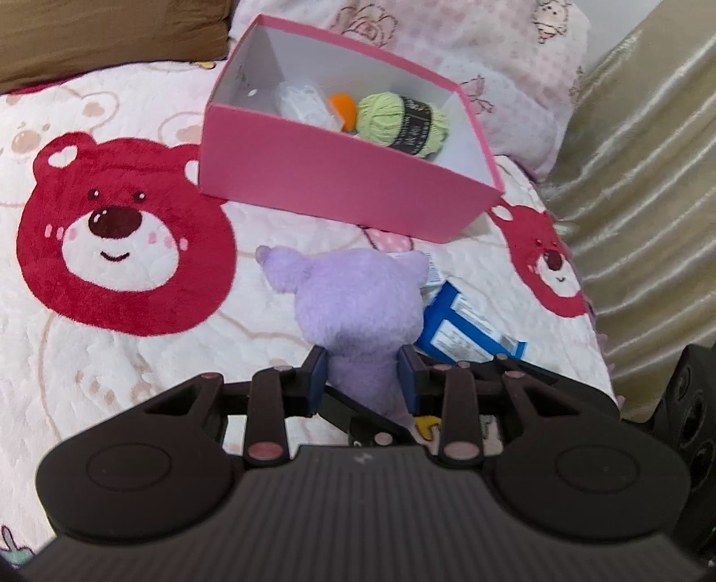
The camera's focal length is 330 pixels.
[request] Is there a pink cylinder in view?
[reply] no
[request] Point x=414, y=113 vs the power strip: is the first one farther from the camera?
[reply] I can't tell, because I don't see any power strip.
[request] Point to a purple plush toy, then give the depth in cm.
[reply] x=358, y=309, 15 centimeters
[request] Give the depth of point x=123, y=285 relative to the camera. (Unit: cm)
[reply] roughly 22 centimeters
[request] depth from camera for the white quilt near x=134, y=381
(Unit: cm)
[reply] roughly 19 centimeters
